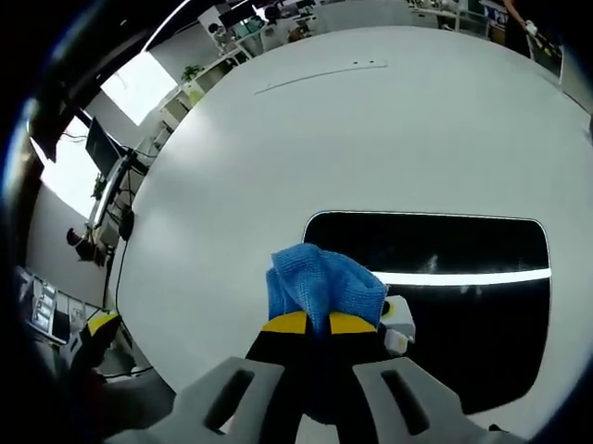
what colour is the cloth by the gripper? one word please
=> blue
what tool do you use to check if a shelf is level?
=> a spirit level
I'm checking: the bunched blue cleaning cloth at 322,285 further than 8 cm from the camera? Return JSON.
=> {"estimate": true}
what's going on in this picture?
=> a gripper is at a bunched-up cloth next to a shiny flat panel on a big table, with an office-like room in the background.
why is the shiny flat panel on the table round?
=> it isn't round, it's a rectangle with rounded corners.
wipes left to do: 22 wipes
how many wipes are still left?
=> 22 wipes
